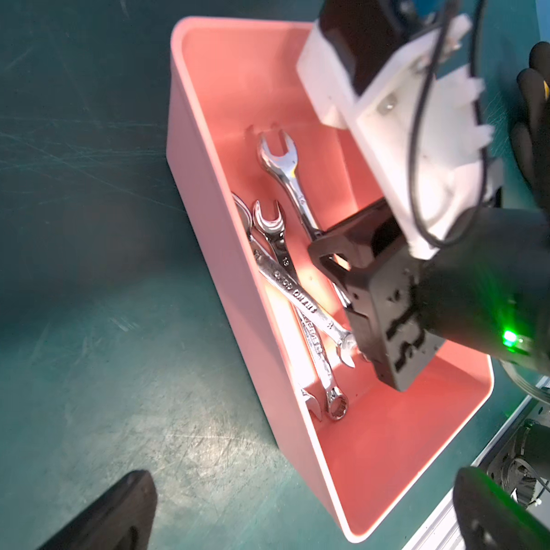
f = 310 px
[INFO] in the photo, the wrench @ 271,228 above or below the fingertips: Above
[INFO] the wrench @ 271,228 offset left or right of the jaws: Left 2.6 cm
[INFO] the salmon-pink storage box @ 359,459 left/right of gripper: Right
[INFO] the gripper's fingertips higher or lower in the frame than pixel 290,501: Higher
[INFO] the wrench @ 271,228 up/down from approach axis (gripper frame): Up 2.3 cm
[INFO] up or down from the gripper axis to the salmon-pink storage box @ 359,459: Down
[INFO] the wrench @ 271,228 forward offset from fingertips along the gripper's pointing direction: 14.3 cm
